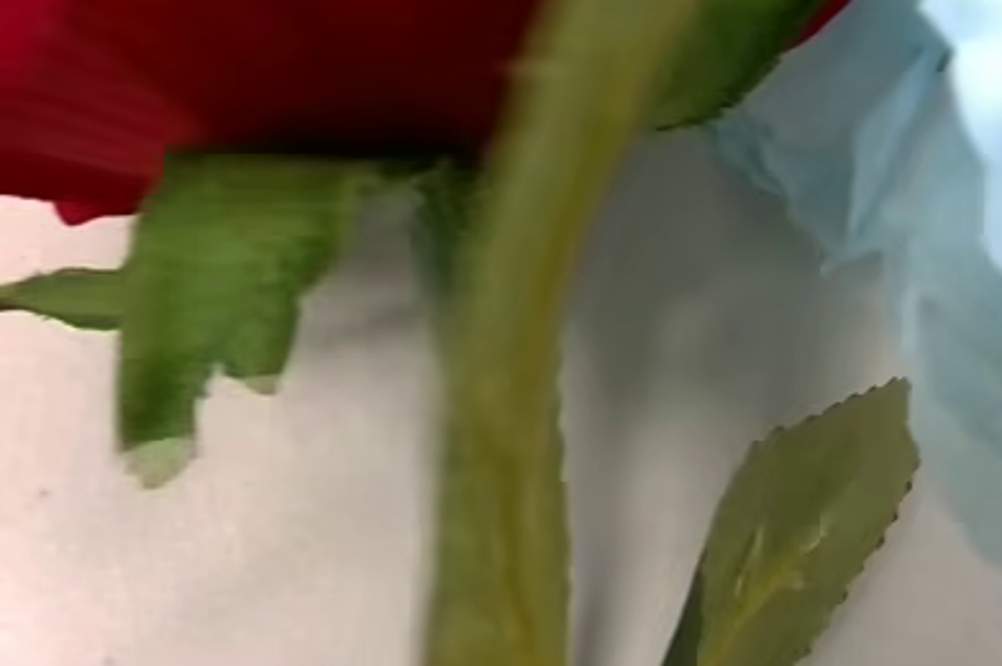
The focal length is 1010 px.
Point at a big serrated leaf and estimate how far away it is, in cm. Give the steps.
Position in the image: (800, 518)
Edges: (696, 583), (812, 649)
Size in pixels = √((812 - 696)² + (649 - 583)²) = 133 px
Physical size ≈ 1.5 cm
Depth = focal length × physical size / size in pixels = 1010 × 1.5 / 133 = 11.4 cm
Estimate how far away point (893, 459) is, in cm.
10.9
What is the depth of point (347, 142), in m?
0.088
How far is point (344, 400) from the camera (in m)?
0.111
